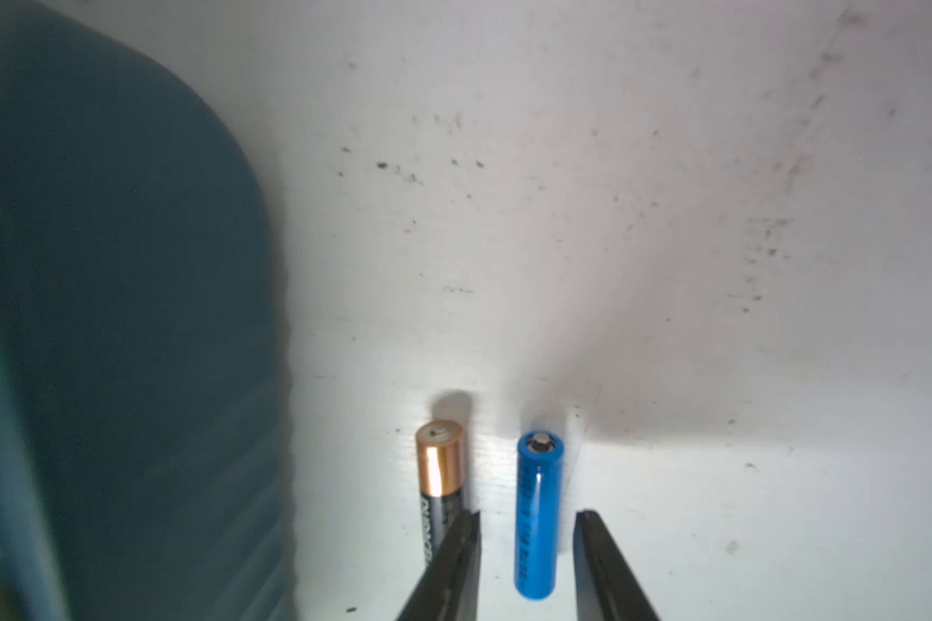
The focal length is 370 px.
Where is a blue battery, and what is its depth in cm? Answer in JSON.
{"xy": [537, 518], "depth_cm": 10.6}
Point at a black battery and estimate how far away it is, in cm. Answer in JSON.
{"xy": [440, 479], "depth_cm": 10.4}
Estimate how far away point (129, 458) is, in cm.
6.2
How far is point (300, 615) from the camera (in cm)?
14.0
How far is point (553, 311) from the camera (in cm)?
10.1
